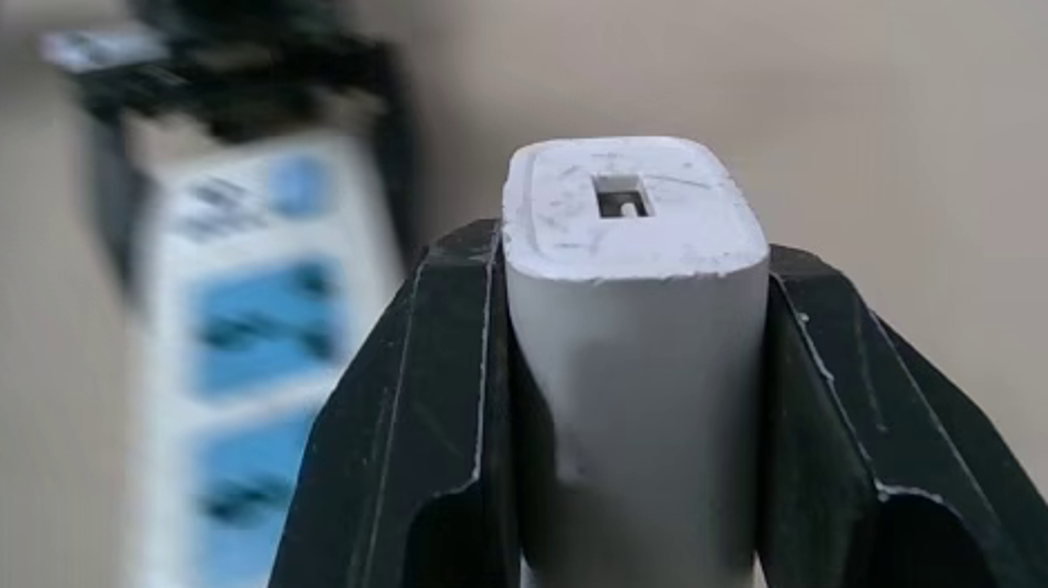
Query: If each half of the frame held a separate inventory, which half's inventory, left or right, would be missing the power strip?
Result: Right.
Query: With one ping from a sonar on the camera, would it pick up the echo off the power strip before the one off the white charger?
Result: No.
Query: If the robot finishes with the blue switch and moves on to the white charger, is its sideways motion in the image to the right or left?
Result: Right.
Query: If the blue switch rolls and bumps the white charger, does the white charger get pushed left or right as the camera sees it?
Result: Right.
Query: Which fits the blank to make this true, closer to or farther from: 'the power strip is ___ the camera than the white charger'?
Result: Farther from.
